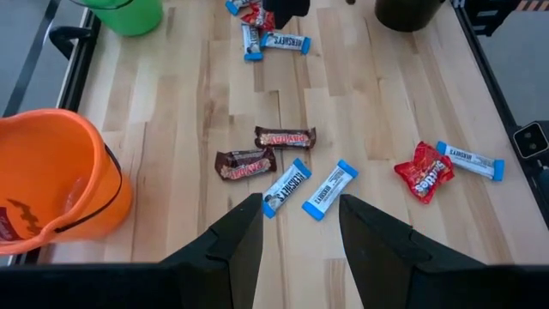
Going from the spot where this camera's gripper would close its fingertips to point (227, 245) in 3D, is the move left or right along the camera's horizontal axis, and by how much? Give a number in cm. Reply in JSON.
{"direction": "left", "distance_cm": 2.2}

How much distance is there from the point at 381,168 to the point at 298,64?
23.8cm

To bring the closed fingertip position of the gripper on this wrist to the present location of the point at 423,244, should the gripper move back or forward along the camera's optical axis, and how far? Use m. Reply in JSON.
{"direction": "back", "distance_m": 0.042}

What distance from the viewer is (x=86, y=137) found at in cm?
35.5

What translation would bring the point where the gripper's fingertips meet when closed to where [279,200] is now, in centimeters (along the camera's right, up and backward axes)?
(-0.7, -4.4, -29.4)

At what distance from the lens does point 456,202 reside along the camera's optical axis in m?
0.40

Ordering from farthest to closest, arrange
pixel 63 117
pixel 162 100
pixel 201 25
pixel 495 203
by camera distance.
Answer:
pixel 201 25 > pixel 162 100 > pixel 495 203 > pixel 63 117

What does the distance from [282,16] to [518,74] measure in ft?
5.73

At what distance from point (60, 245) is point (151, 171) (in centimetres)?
16.1

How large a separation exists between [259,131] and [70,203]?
301mm

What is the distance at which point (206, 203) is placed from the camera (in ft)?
1.36

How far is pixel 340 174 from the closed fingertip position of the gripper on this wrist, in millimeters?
312

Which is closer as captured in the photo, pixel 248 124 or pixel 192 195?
pixel 192 195

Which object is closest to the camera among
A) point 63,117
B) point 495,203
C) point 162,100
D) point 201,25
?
point 63,117

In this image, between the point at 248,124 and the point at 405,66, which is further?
the point at 405,66

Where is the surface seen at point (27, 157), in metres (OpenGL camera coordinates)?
(-0.326, 0.000, -0.359)

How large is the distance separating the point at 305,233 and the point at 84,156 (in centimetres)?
33.8

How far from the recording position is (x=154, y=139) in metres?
0.46

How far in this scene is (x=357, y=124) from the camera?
458 mm

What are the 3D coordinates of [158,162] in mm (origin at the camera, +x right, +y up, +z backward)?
(-190, -9, -445)

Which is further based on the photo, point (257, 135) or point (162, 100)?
point (162, 100)

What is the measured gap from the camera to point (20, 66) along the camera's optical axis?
163.4cm

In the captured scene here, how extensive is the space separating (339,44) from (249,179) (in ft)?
1.03

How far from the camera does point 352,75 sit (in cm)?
49.7

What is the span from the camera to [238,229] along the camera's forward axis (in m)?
0.07

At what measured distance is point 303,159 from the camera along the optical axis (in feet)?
1.43

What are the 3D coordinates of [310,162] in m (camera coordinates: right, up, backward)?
(0.052, -0.009, -0.435)
